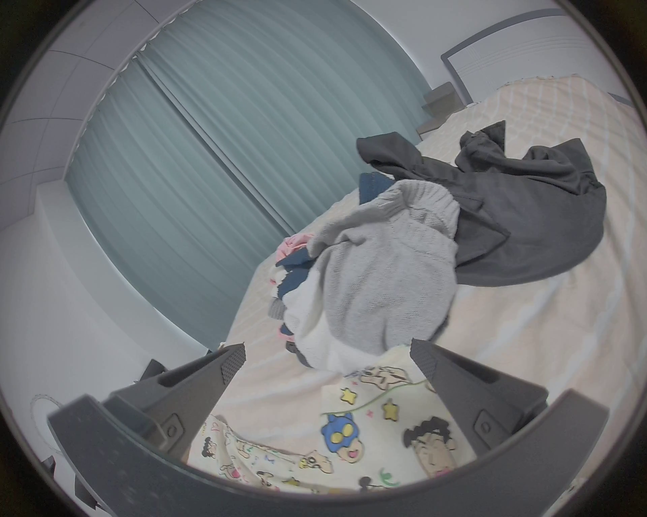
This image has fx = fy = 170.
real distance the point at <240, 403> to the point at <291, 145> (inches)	52.3
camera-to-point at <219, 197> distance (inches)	44.0
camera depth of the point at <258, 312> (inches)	21.7
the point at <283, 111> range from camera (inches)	37.6
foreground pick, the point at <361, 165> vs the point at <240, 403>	point at <240, 403>
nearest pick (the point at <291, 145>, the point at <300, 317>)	point at <300, 317>
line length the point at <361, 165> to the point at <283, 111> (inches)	26.4
